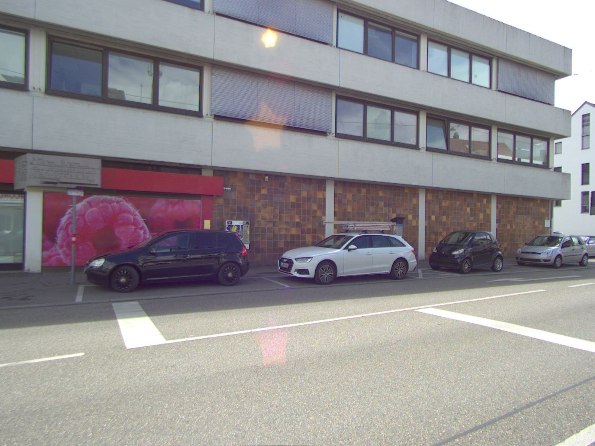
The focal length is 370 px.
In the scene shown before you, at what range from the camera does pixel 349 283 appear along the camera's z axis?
10386 mm

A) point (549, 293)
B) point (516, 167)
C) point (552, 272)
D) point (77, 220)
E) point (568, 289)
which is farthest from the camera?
point (516, 167)

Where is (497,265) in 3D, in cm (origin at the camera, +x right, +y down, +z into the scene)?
(795, 165, 1490)

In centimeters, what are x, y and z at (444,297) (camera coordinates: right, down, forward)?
(322, 158, 817)

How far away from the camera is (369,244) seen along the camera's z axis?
448 inches

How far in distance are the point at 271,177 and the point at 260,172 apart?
0.48 m

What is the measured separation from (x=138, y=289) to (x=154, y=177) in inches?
186

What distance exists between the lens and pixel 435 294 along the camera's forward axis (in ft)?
28.1

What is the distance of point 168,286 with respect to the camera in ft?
29.5

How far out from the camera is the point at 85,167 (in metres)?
11.1

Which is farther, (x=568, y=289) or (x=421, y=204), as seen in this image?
(x=421, y=204)

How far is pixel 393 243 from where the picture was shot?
469 inches

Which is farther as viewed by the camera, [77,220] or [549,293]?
[77,220]

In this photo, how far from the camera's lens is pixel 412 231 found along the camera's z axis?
17.8m

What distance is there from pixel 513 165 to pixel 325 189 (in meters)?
11.8

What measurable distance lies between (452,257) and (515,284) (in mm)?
3606

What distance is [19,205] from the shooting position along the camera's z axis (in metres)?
11.0

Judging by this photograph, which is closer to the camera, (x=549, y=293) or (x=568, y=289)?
(x=549, y=293)

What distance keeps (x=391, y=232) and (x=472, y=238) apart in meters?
2.94

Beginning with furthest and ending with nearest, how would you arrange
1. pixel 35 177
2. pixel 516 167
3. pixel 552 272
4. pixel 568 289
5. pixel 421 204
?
pixel 516 167
pixel 421 204
pixel 552 272
pixel 35 177
pixel 568 289

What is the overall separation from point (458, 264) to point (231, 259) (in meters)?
8.63

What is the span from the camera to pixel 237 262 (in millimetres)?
10145

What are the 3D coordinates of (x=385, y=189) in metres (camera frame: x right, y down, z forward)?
(4.05, -1.50, 17.07)
